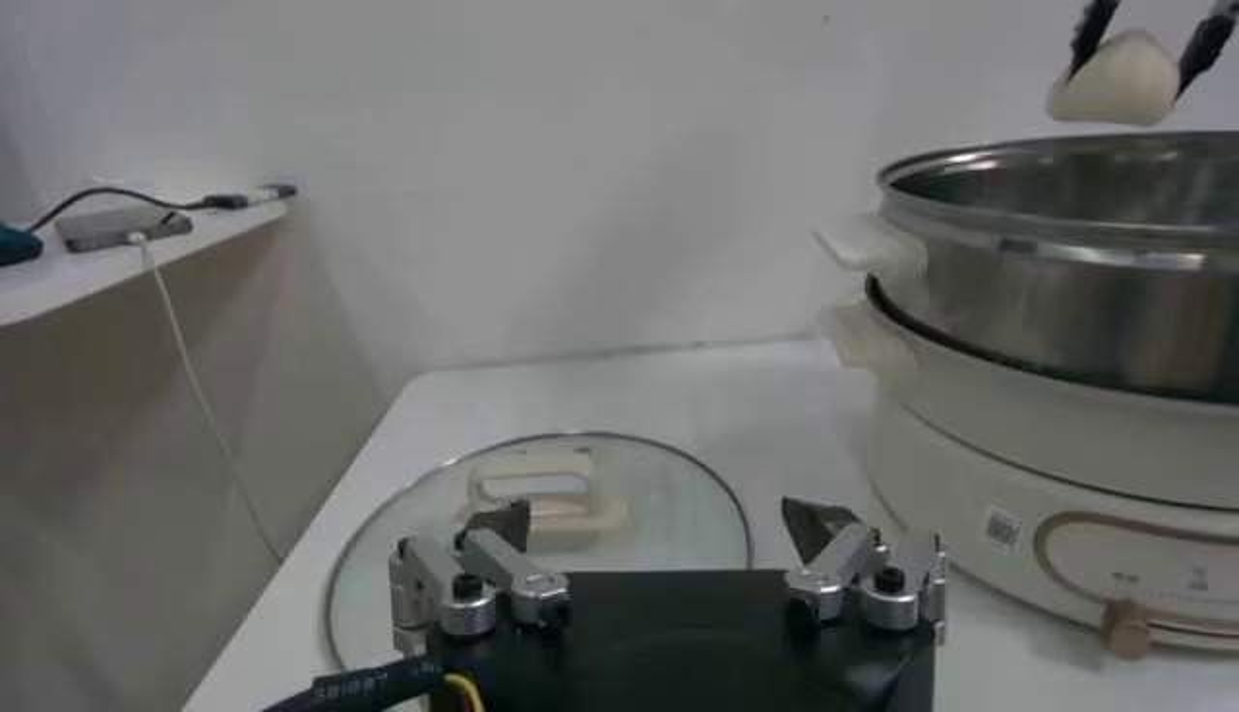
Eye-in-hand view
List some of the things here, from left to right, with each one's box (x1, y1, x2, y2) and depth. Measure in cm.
- white wall shelf: [0, 201, 287, 327], 41.1 cm
- gray power bank: [54, 205, 192, 253], 49.0 cm
- glass pot lid: [323, 433, 753, 668], 43.3 cm
- white electric cooker: [827, 292, 1239, 658], 30.0 cm
- stainless steel steamer pot: [848, 132, 1239, 402], 26.4 cm

